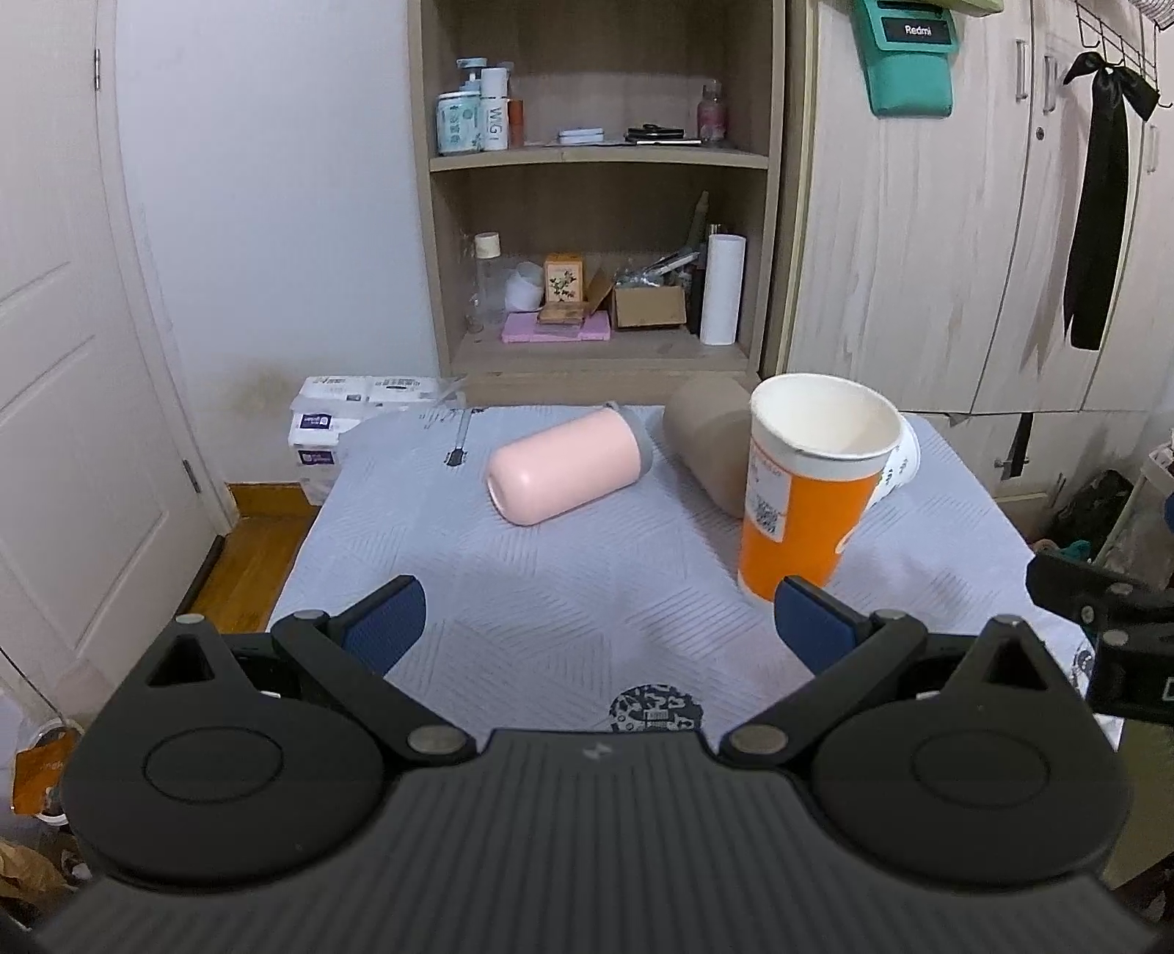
If a photographer sorted just the orange paper cup near (804, 489) and the pink cup near (569, 463) into near and far layers, would the pink cup near (569, 463) go in the foreground or the background? -> The background.
If I tell someone standing where the camera is to look left of the pink cup near (569, 463) to find the orange paper cup near (804, 489), is that correct advice? -> No.
Suppose wrapping paper unrolled sideways across the frame reached the orange paper cup near (804, 489) first and the pink cup near (569, 463) second. Which edge, right or left, did it start at? -> Right.
